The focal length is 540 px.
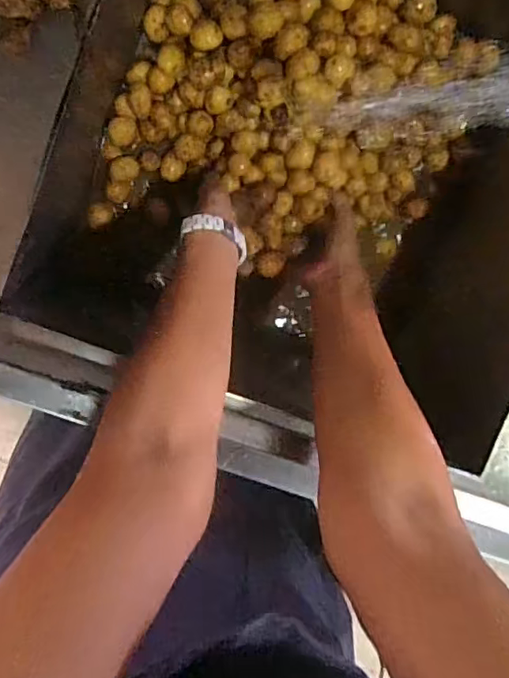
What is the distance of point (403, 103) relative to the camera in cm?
52.5

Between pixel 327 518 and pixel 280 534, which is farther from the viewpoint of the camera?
pixel 280 534

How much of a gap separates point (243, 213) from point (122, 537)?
1.185 feet

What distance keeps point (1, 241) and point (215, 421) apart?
0.607 ft

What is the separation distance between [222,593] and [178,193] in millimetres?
369

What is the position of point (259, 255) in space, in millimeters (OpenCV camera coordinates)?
(4, -87, 544)

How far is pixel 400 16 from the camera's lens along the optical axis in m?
0.499

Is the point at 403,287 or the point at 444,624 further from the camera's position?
the point at 403,287

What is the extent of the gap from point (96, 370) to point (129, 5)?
38.1 centimetres

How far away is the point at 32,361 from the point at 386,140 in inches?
15.82

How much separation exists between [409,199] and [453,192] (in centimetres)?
4.4

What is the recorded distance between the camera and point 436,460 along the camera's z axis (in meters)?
0.347

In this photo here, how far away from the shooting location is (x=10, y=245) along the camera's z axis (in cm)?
34.7

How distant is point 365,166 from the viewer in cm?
55.7

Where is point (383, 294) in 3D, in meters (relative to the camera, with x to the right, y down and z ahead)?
(0.147, -0.055, 0.641)

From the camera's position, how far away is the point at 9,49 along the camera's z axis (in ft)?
1.012

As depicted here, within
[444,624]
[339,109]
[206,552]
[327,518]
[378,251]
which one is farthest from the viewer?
[378,251]

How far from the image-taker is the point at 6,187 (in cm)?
33.6

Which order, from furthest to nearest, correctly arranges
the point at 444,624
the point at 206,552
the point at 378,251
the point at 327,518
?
1. the point at 378,251
2. the point at 206,552
3. the point at 327,518
4. the point at 444,624

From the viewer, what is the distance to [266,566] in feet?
1.512

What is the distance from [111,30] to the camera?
1.624 feet

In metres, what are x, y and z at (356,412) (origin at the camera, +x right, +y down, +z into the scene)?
(0.062, 0.043, 0.360)
